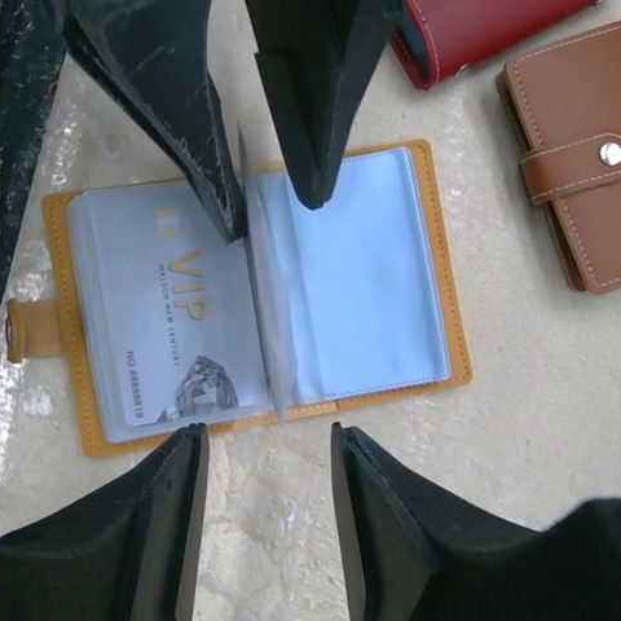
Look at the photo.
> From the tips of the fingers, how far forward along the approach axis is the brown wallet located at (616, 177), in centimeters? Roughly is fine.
Around 12cm
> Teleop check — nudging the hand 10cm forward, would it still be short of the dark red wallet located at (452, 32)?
Yes
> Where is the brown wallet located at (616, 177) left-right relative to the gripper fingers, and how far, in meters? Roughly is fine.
Right 0.14m
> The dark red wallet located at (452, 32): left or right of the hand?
Right
